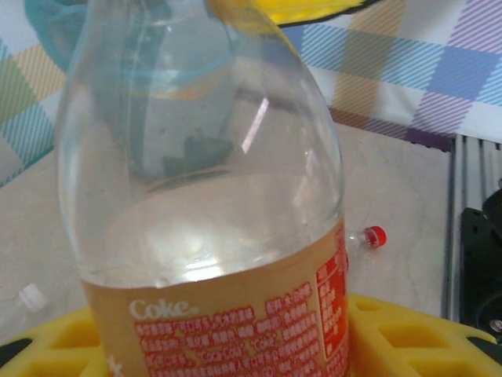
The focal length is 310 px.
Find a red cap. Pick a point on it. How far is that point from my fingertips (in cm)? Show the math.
Where the fingertips would meet: pixel (249, 306), depth ≈ 9.3 cm
Red cap: pixel (375, 235), depth ≈ 42.8 cm
Forward = object depth − fingertip depth = 42.8 − 9.3 = 33.5 cm
Right of the fingertips ≈ 17.9 cm
Down from the fingertips ≈ 2.9 cm
Straight-line distance = √(forward² + right² + down²) = √(33.5² + 17.9² + 2.9²) = 38.1 cm
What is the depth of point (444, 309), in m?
0.389
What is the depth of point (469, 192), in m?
0.522
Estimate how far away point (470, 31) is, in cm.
51.3
